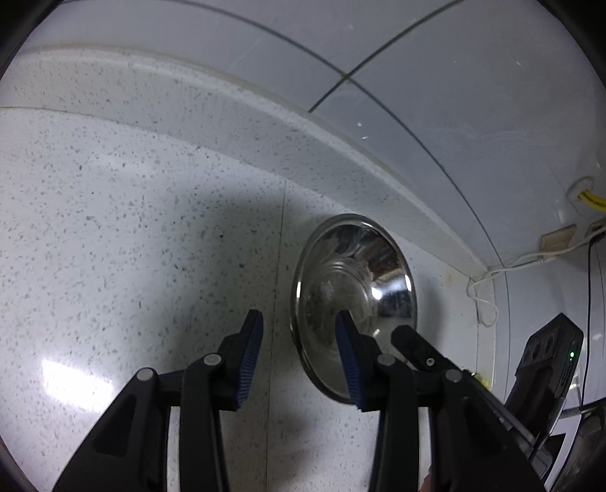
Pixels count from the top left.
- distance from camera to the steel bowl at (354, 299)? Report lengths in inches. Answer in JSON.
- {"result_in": 6.9}
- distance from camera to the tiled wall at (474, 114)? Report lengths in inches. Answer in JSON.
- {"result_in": 3.6}
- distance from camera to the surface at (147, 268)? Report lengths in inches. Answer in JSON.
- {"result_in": 3.8}
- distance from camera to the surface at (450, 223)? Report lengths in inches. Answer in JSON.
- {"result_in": 8.3}
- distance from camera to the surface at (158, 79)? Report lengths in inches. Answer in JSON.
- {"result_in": 2.9}
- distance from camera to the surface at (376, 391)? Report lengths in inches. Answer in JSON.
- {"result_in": 2.6}
